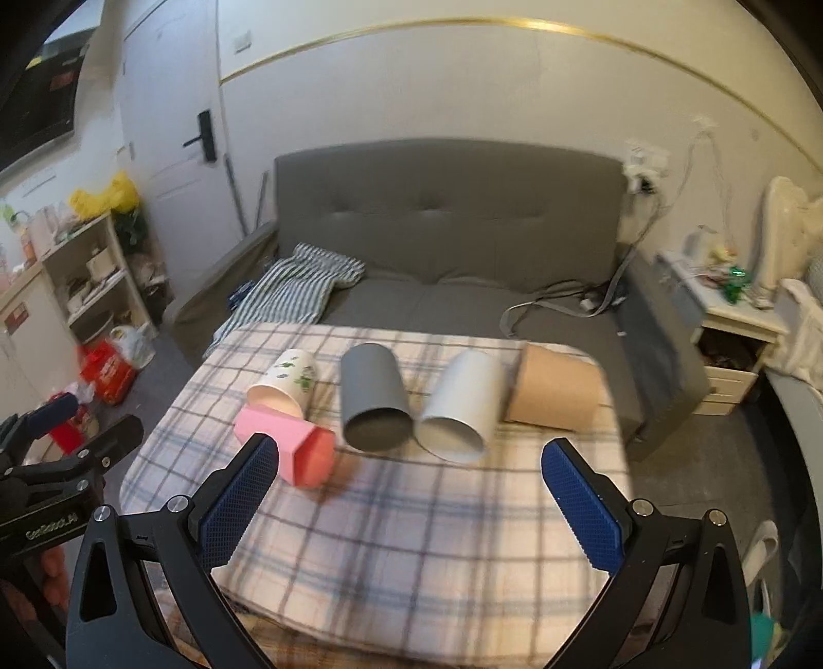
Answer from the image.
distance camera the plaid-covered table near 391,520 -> It's roughly 252 mm from the lens.
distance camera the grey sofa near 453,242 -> It's roughly 905 mm from the lens.
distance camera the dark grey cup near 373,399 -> It's roughly 277 mm from the lens.
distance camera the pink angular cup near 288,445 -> It's roughly 248 mm from the lens.
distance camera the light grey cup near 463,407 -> It's roughly 266 mm from the lens.
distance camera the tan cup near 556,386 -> It's roughly 275 mm from the lens.
